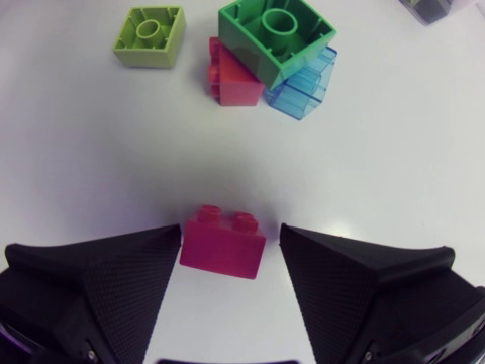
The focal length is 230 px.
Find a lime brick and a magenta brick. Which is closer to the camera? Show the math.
Lime brick: pixel (151, 32), depth ≈ 10.7 cm
Magenta brick: pixel (220, 248), depth ≈ 8.6 cm
Depths: 8.6 < 10.7
Answer: magenta brick
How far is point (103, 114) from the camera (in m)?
0.117
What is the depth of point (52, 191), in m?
0.113
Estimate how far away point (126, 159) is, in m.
0.116
